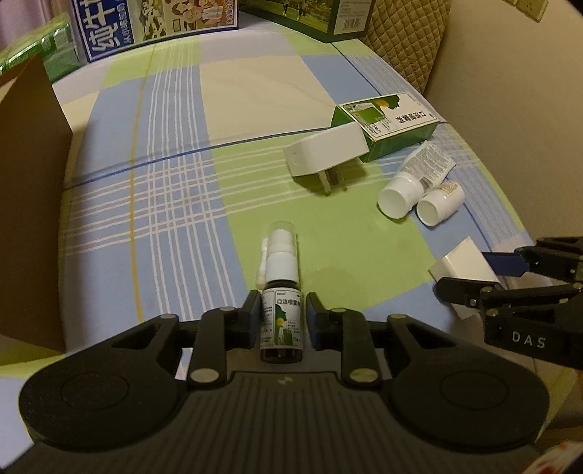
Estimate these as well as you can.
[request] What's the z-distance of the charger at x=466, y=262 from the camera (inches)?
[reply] 6.7 inches.
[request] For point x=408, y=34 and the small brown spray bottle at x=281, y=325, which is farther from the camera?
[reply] Point x=408, y=34.
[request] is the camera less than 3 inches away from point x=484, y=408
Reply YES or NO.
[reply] YES.
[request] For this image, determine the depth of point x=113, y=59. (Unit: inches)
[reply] 12.6 inches.
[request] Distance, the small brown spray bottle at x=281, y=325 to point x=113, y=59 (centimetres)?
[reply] 47.9 centimetres.
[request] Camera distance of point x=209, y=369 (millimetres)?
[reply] 63 millimetres.
